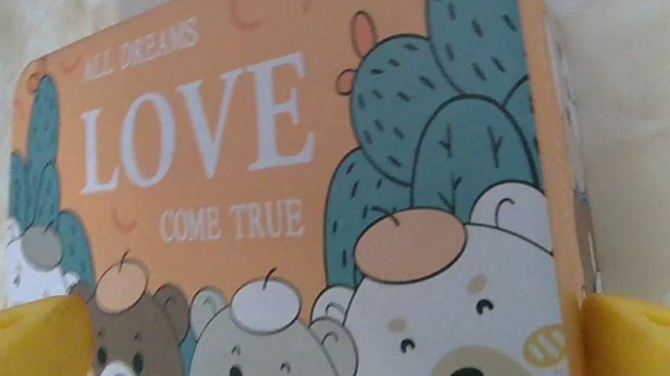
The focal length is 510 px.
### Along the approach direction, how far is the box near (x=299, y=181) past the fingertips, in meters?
about 0.022 m

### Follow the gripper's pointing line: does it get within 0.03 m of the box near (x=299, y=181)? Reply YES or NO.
YES

